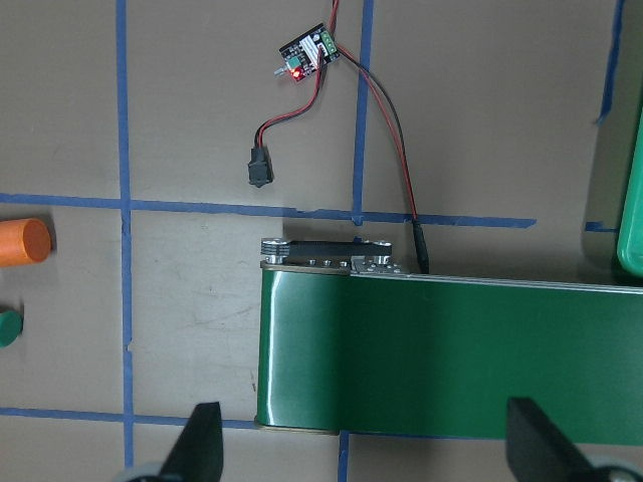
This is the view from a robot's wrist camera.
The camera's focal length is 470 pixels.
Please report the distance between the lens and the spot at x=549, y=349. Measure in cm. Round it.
42 cm
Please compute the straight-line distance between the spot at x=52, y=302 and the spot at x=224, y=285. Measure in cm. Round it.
19 cm
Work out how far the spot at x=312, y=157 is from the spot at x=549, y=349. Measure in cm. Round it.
29 cm
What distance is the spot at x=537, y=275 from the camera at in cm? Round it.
49 cm
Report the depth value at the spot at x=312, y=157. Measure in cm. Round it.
47 cm
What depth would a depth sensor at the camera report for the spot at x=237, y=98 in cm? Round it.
47 cm
